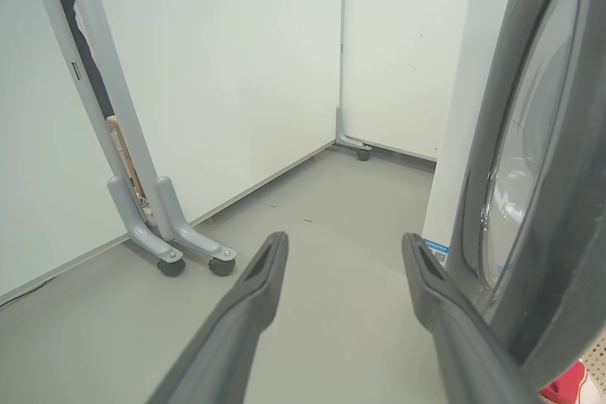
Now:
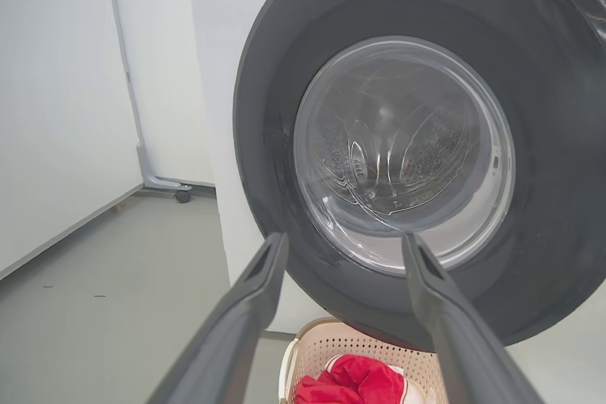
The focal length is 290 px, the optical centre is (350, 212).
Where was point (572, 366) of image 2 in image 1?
out of view
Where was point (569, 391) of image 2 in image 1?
out of view
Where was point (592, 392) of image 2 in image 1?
out of view
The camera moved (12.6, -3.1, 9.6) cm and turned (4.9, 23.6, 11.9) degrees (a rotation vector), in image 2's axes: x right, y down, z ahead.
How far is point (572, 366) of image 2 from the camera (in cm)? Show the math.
Match in image 1: out of view, so can't triangulate
Estimated depth ≈ 61.5 cm
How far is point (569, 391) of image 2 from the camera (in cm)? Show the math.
Match in image 1: out of view, so can't triangulate
Estimated depth ≈ 56.5 cm
